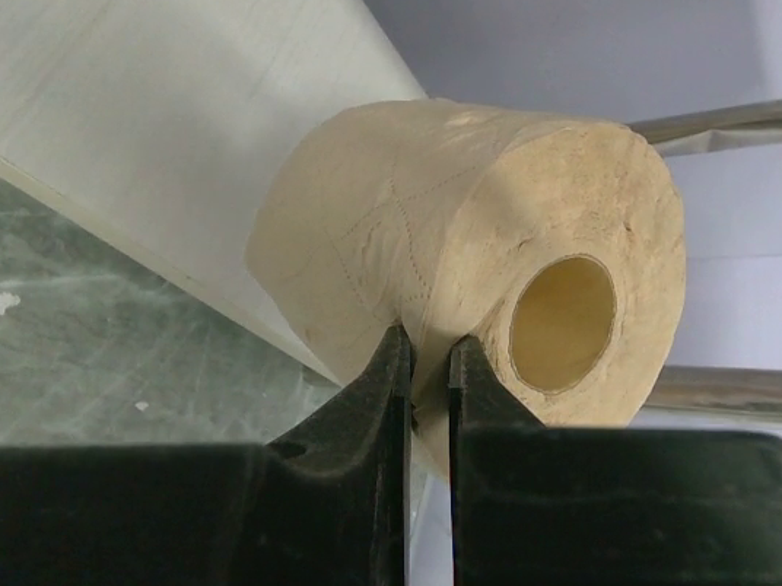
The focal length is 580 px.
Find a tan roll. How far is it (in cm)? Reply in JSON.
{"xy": [521, 231], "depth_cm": 14.3}
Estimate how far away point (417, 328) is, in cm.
13.6
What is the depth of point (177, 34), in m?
0.23
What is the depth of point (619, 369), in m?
0.18
